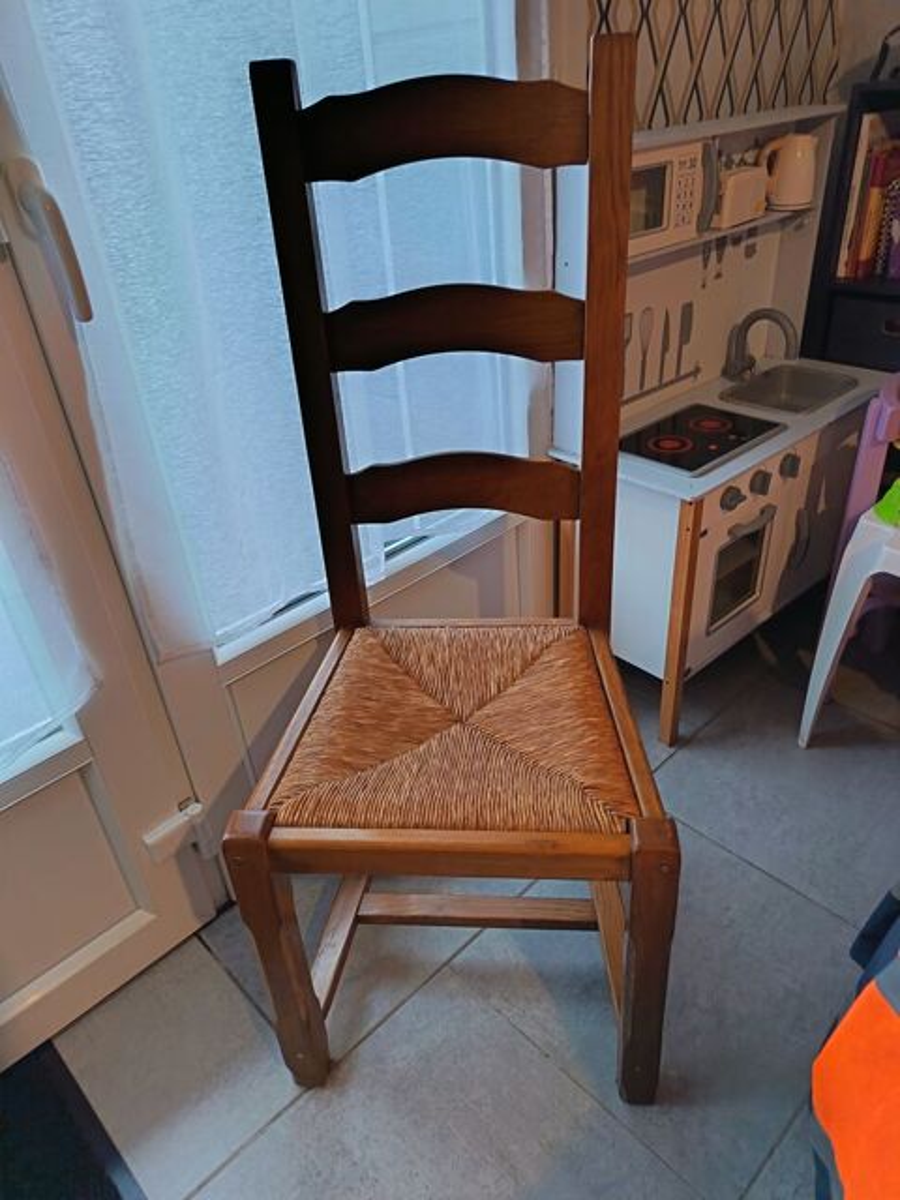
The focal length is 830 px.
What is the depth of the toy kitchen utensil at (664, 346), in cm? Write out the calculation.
Edges: (666, 308), (662, 384)
Actual span ~ 13.8 cm
Span in pixels = sqrt((666 - 662)**2 + (384 - 308)**2) = 76 px
Distance = focal length * actual span / span in pixels = 830 * 13.8 / 76 = 150.7 cm
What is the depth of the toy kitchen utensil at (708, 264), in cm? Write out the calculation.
Edges: (708, 240), (706, 288)
Actual span ~ 8.4 cm
Span in pixels = sqrt((708 - 706)**2 + (288 - 240)**2) = 48 px
Distance = focal length * actual span / span in pixels = 830 * 8.4 / 48 = 145.2 cm
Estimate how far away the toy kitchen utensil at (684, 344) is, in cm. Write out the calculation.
Edges: (688, 301), (681, 378)
Actual span ~ 14.3 cm
Span in pixels = sqrt((688 - 681)**2 + (378 - 301)**2) = 77 px
Distance = focal length * actual span / span in pixels = 830 * 14.3 / 77 = 154.1 cm
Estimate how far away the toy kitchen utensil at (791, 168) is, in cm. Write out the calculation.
Edges: (789, 133), (789, 211)
Actual span ~ 13.9 cm
Span in pixels = 211 - 133 = 78 px
Distance = focal length * actual span / span in pixels = 830 * 13.9 / 78 = 147.9 cm
